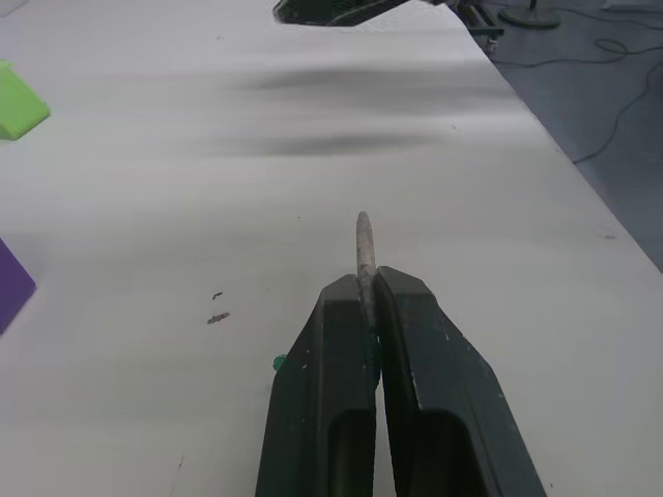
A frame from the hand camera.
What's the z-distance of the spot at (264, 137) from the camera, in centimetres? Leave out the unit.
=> 21.9
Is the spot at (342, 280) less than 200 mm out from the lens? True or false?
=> True
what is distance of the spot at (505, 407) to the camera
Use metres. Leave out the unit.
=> 0.062
